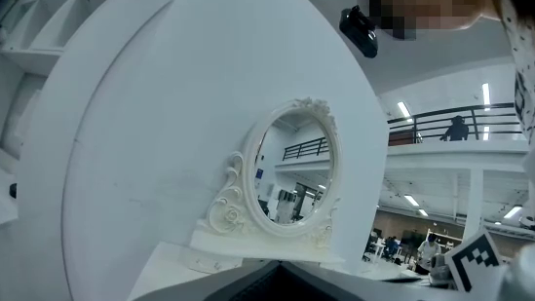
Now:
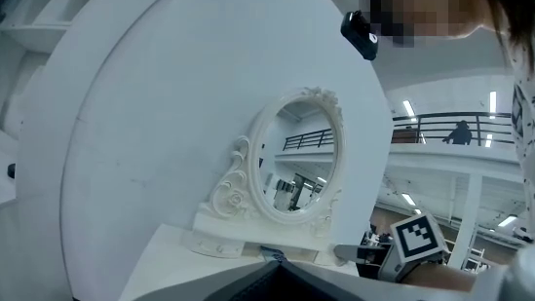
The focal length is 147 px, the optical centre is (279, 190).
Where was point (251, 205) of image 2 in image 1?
[249, 219]
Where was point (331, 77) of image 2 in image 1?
[322, 86]
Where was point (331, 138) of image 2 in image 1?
[327, 146]
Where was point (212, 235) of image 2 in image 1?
[209, 252]
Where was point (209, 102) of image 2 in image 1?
[201, 120]
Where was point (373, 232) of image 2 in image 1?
[379, 236]
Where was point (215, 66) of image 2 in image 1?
[206, 84]
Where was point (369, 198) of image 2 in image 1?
[370, 203]
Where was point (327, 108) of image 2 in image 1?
[320, 118]
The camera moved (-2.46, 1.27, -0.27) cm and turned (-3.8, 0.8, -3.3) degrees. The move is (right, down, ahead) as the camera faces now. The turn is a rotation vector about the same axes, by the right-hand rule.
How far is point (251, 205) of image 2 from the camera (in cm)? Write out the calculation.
Match in image 1: (249, 219)
Lens distortion: small
Without the rotation = (249, 219) rotated by (3.8, -0.8, 3.3) degrees = (246, 207)
Disparity in x = 246 - 251 = -5 px, too small to triangulate
Depth: about 59.4 cm
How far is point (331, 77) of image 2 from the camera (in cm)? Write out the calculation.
Match in image 1: (322, 86)
Lens distortion: too large to triangulate
Depth: about 69.9 cm
